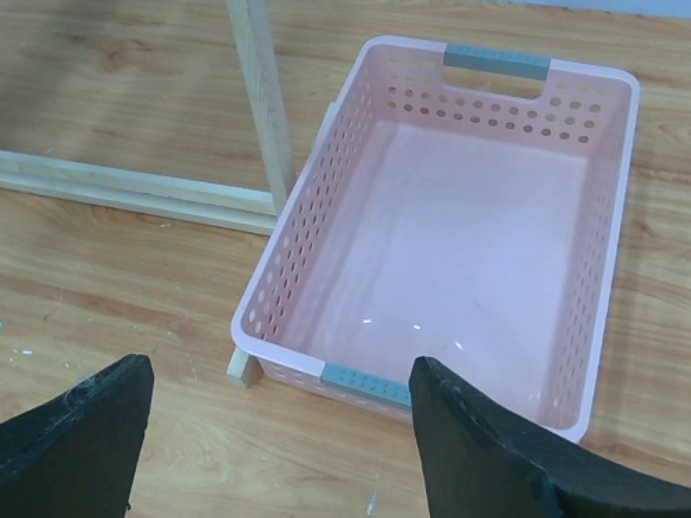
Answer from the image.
Identify whether the pink basket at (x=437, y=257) is left or right of the gripper in the image.
right
Can you tell how far the pink basket is from the camera in mm? No need to be exact. Digits only.
468
